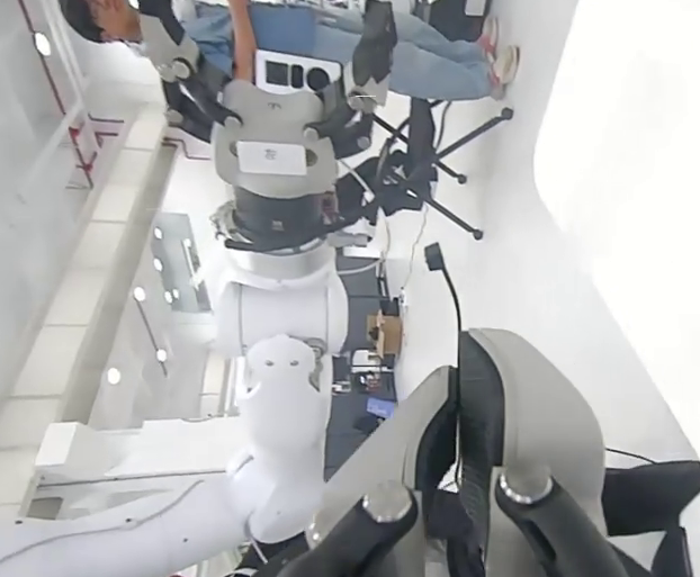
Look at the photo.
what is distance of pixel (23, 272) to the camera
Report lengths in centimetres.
~524.1 centimetres

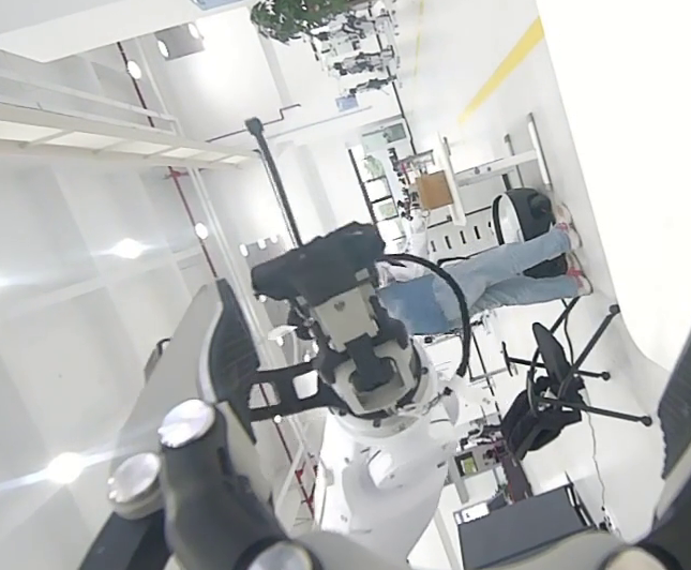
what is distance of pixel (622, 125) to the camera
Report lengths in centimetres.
~38.4 centimetres

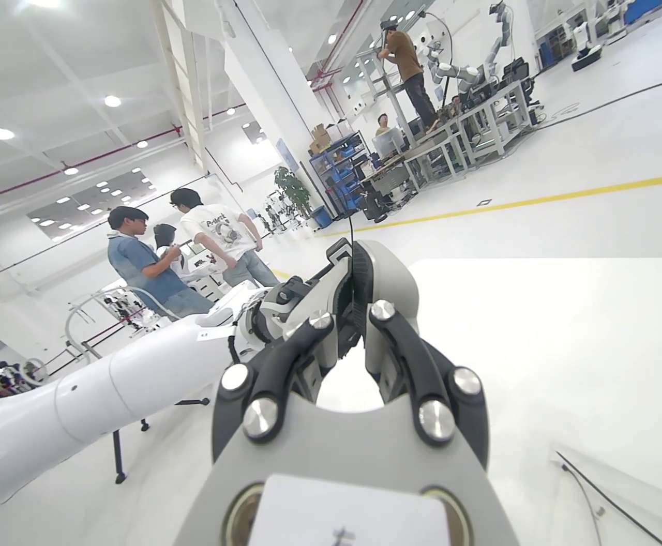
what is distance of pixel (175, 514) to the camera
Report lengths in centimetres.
~122.4 centimetres

